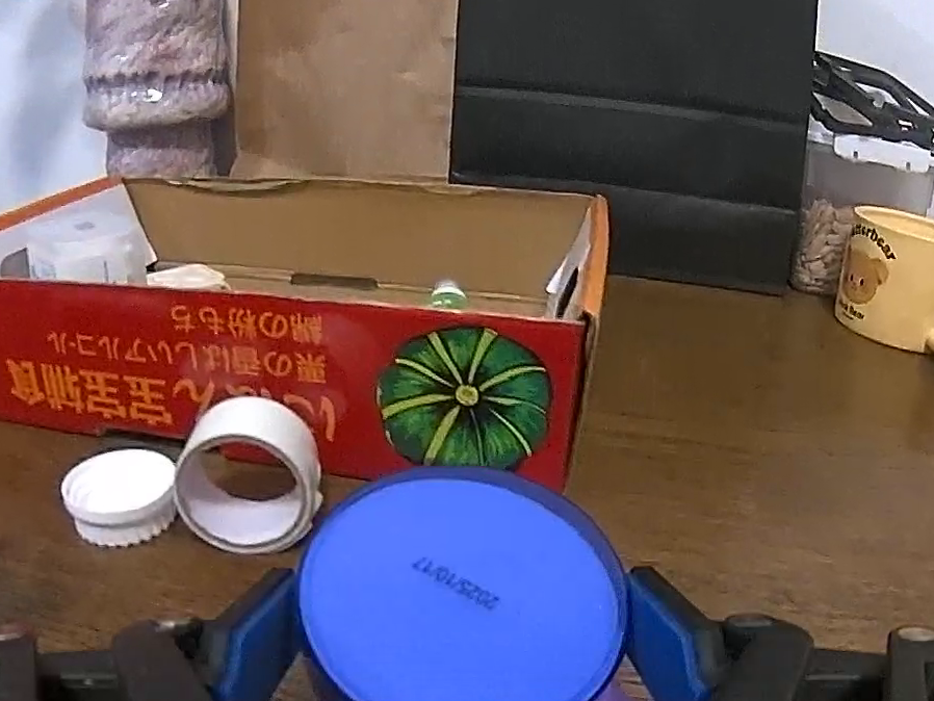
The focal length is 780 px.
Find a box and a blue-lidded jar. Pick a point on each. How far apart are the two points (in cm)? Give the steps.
Box: at (325, 323), depth ≈ 25.9 cm
Blue-lidded jar: at (463, 605), depth ≈ 13.3 cm
Offset across the image ≈ 7.8 cm
Depth offset = 25.9 − 13.3 = 12.6 cm
Distance = √(offset across the image² + depth offset²) = √(7.8² + 12.6²) = 14.8 cm
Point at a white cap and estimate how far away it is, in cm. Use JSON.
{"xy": [117, 497], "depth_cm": 24.1}
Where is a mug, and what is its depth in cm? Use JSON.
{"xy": [914, 277], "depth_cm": 43.2}
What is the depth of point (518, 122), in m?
0.53
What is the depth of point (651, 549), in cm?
25.7
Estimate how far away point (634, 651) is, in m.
0.13
